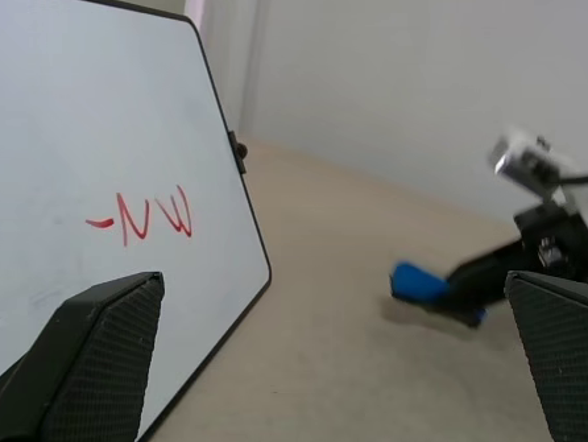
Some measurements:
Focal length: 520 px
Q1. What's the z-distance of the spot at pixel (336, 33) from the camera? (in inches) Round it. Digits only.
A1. 33

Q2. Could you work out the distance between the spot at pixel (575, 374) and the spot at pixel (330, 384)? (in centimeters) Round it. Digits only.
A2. 24

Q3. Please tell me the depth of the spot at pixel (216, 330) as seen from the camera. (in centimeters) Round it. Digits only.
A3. 31

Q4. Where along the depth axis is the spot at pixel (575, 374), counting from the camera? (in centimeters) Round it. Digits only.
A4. 8

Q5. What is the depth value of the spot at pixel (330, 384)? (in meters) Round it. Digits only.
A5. 0.31

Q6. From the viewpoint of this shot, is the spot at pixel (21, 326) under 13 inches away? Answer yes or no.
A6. yes

